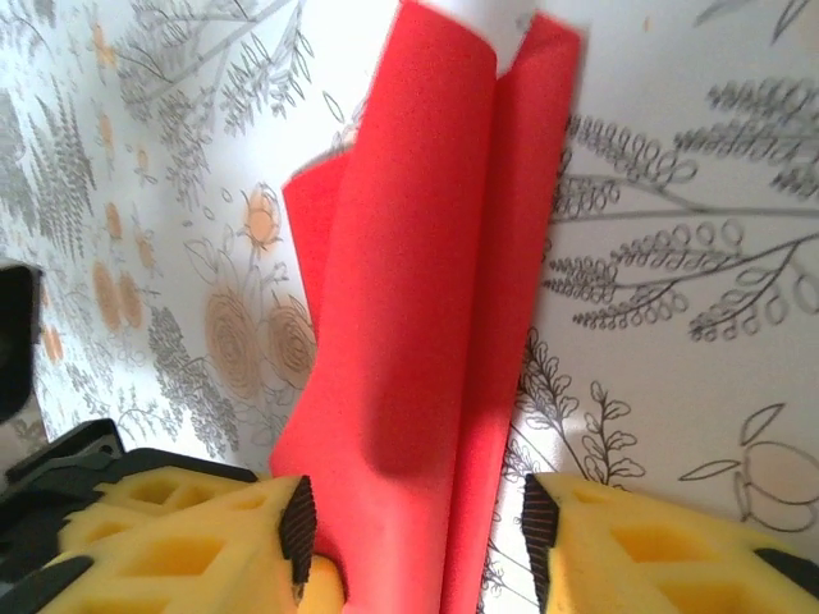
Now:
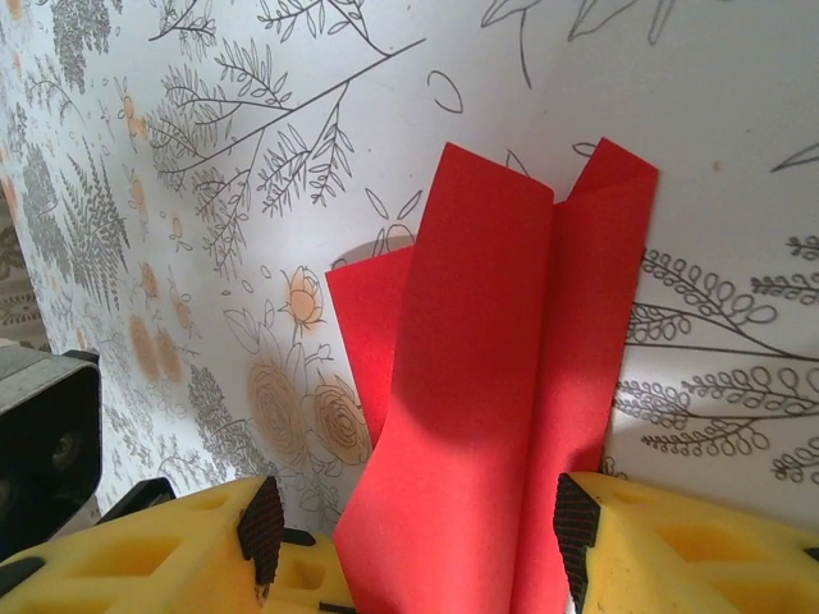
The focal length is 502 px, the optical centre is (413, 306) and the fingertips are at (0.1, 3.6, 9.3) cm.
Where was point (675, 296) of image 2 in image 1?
[605, 163]
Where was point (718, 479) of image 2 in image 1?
[641, 349]
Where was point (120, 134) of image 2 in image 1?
[89, 67]
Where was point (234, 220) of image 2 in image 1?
[198, 145]
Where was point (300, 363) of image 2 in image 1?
[256, 288]
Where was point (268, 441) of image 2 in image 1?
[223, 377]
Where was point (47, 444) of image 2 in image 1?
out of view
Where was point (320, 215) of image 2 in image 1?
[280, 127]
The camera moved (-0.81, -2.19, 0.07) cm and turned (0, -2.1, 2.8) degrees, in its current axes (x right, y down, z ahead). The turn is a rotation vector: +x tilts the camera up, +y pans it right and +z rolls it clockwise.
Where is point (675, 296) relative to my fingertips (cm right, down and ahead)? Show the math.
Same point in image 1: (605, 163)
Lens distortion: small
With the camera's turn undone = (605, 163) rotated by (0, 2.1, -2.8) degrees = (619, 151)
Disparity in y = 151 − 296 = -145 px
Pixels from centre = 151 − 306 = -155 px
Depth = (focal length × move down − pixels from centre × move ahead) ÷ disparity = (502 × (-2.19) − (-155) × 0.07) ÷ (-145) = (-1099.38 − (-10.85)) ÷ (-145) = -1088.53 ÷ (-145) = 7.5 cm
Right of the camera = (x − centre x) × depth ÷ focal length = (675 − 413) × 7.5 ÷ 502 = 3.9 cm
Down from the camera = (y − centre y) × depth ÷ focal length = (296 − 306) × 7.5 ÷ 502 = -0.1 cm
Offset = (right, down, depth) − fingertips = (3.9, -0.1, 7.5) − (0.1, 3.6, 9.3) = (3.8, -3.7, -1.8) cm
Between the fingers? no
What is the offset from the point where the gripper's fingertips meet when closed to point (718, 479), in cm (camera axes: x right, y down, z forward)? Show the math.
Same point in image 1: (641, 349)
Lens distortion: small
With the camera's turn undone = (641, 349) rotated by (0, 2.1, -2.8) degrees = (665, 338)
Disparity in y = 338 − 479 = -141 px
Pixels from centre = 338 − 306 = 32 px
Depth = (focal length × move down − pixels from centre × move ahead) ÷ disparity = (502 × (-2.19) − 32 × 0.07) ÷ (-141) = (-1099.38 − 2.24) ÷ (-141) = -1101.62 ÷ (-141) = 7.8 cm
Right of the camera = (x − centre x) × depth ÷ focal length = (718 − 413) × 7.8 ÷ 502 = 4.7 cm
Down from the camera = (y − centre y) × depth ÷ focal length = (479 − 306) × 7.8 ÷ 502 = 2.7 cm
Offset = (right, down, depth) − fingertips = (4.7, 2.7, 7.8) − (0.1, 3.6, 9.3) = (4.6, -0.9, -1.5) cm
Between the fingers? maybe
